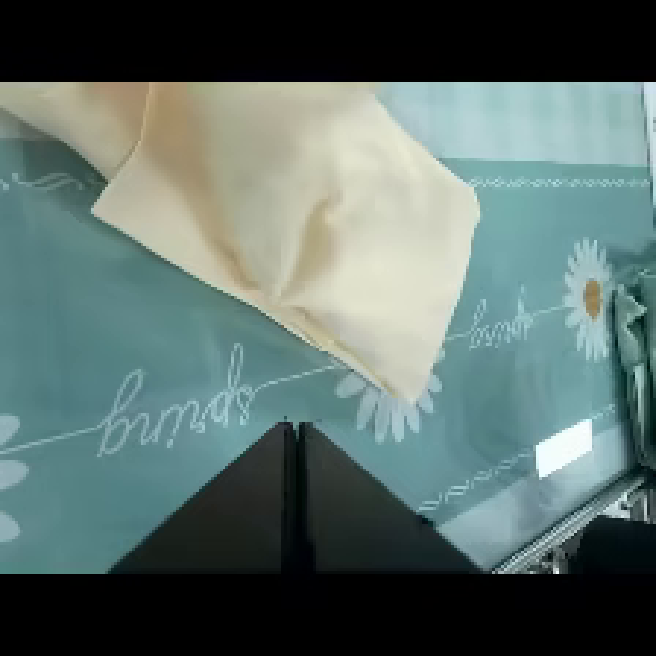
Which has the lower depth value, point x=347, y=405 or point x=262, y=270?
point x=262, y=270
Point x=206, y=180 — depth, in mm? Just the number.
364
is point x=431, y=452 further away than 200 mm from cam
yep
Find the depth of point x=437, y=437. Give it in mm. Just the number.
508
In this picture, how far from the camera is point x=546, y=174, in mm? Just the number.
641
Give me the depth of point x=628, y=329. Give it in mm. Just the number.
715
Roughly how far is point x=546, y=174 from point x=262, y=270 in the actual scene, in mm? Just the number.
371
